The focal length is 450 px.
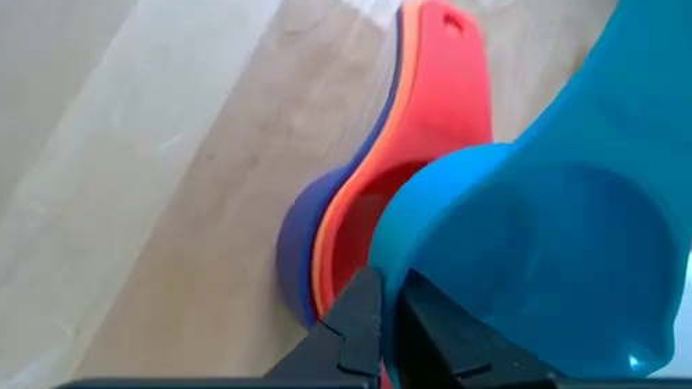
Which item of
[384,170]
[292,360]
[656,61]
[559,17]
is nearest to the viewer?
[292,360]

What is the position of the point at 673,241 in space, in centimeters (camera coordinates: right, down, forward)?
(7.4, 1.1, 10.1)

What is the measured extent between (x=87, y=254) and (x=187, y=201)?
4.1 centimetres

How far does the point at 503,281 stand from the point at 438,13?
108mm

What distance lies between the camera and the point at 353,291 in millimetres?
88

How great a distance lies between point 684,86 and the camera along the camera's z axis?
9.2 cm

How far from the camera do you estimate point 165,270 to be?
17.4cm

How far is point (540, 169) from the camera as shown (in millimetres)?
96

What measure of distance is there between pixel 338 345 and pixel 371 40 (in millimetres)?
177

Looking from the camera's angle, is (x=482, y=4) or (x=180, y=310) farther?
(x=482, y=4)

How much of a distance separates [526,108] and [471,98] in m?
0.103

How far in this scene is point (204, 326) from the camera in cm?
17.8

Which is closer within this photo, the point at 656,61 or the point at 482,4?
the point at 656,61

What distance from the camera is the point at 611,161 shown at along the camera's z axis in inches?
3.75

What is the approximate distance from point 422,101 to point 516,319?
80mm

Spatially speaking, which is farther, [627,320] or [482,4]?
[482,4]

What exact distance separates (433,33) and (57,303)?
168 millimetres

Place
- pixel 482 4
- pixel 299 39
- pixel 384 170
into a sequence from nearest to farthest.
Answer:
pixel 384 170 < pixel 299 39 < pixel 482 4

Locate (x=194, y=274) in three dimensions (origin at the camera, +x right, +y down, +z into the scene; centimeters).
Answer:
(-6.1, 3.2, 17.8)

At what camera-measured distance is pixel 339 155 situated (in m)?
0.206

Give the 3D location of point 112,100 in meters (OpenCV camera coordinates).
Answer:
(-0.089, -0.036, 0.170)

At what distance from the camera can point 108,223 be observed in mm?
167

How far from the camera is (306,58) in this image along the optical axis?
0.202 metres
